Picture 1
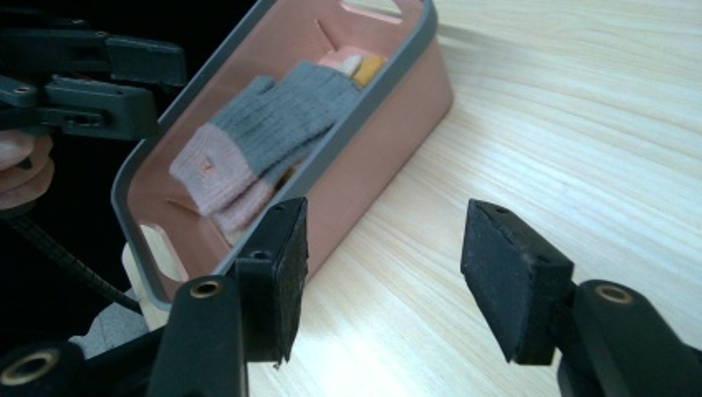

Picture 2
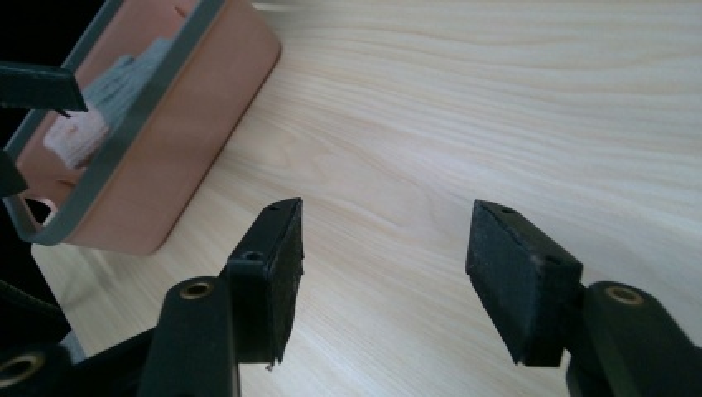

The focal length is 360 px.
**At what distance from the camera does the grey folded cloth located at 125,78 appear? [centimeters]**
33.4cm

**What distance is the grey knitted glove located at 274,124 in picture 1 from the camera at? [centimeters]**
27.6cm

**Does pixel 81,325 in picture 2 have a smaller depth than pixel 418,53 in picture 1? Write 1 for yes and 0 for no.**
0

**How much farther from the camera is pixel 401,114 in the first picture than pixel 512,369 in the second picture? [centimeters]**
7.8cm

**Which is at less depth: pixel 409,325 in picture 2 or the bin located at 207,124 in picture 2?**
pixel 409,325 in picture 2

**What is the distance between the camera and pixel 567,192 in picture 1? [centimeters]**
22.1cm

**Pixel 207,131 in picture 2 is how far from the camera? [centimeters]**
31.6cm

